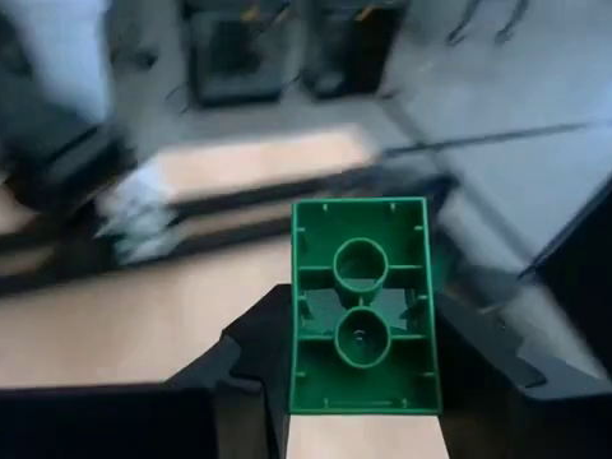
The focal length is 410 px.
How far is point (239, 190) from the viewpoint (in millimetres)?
490

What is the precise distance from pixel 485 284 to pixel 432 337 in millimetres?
372

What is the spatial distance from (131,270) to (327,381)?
14.87 inches

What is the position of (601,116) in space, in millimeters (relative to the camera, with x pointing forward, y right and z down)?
(2664, 1985, -759)

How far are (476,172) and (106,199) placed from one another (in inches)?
76.52

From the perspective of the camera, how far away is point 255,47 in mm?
1954

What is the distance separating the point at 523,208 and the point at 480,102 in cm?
100.1

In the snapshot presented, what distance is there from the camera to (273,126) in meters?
2.026

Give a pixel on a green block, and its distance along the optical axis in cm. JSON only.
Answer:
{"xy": [360, 306], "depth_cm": 8.6}

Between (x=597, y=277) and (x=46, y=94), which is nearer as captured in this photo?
(x=46, y=94)

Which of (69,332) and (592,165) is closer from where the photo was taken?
(69,332)

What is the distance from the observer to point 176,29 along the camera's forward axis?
2.565 meters

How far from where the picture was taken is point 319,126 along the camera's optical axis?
209.4 centimetres

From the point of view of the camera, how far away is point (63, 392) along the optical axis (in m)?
0.035

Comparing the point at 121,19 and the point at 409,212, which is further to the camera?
the point at 121,19

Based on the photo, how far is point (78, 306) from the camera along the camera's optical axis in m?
0.390

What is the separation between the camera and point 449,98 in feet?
8.341

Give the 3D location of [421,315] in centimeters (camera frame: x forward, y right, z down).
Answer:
(9.4, 2.7, 2.0)
